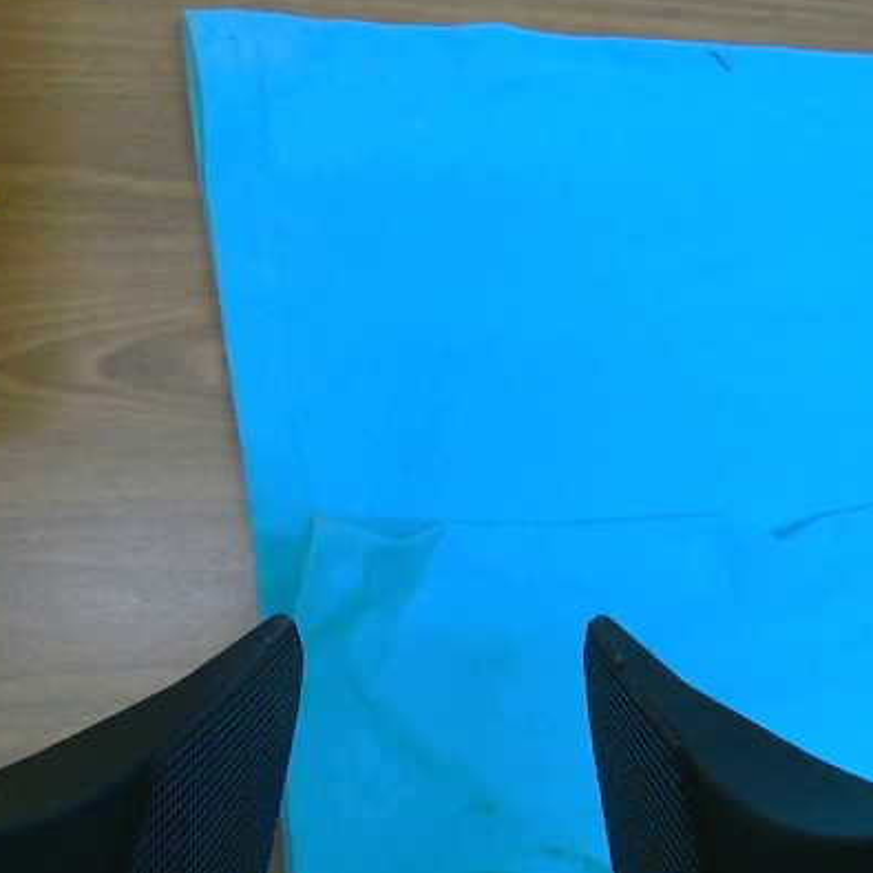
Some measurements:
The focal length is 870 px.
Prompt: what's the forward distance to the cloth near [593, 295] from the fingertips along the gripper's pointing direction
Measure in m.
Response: 0.162 m

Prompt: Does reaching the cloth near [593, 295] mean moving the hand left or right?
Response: right

